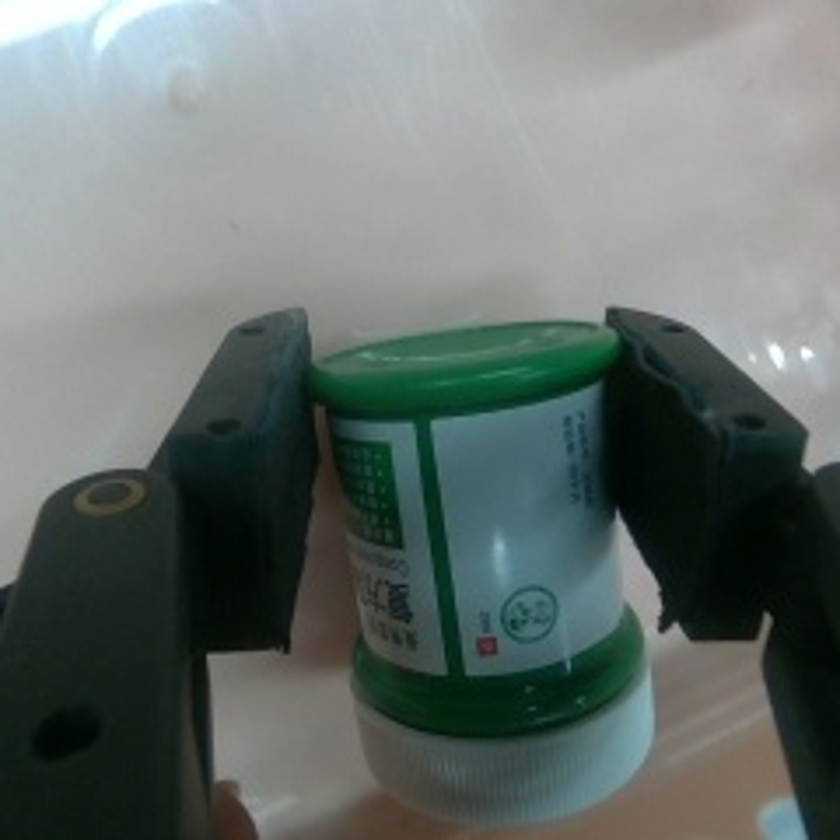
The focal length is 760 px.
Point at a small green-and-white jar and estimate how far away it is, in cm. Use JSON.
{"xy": [488, 540], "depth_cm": 8.9}
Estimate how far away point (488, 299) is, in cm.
11.7
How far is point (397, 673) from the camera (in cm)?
9.7
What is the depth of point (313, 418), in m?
0.10
